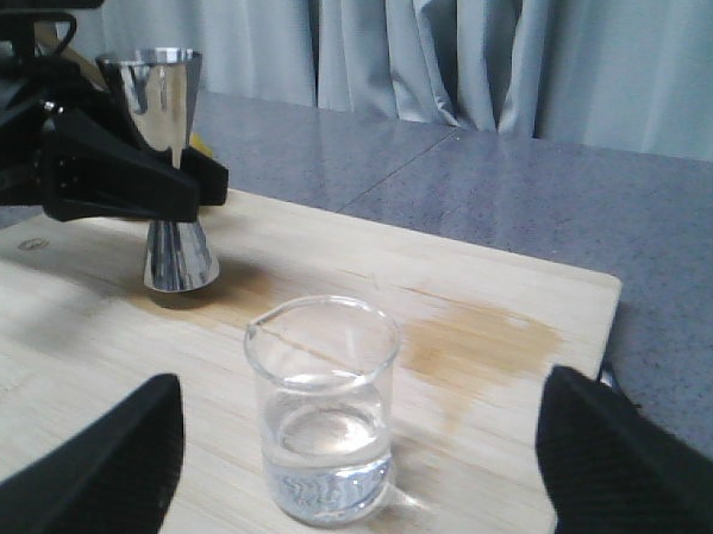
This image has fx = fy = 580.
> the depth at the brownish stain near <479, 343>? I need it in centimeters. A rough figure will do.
The estimated depth of the brownish stain near <479, 343> from the camera is 28 centimeters.
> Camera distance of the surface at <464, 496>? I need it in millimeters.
Measured from the camera, the surface at <464, 496> is 205 millimeters away.
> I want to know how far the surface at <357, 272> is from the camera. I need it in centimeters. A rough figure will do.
The surface at <357, 272> appears at a camera distance of 34 centimeters.
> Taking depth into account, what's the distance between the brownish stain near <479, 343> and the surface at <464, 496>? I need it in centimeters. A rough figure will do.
The surface at <464, 496> lies at a distance from the brownish stain near <479, 343> of about 9 centimeters.
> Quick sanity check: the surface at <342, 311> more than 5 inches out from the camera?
yes
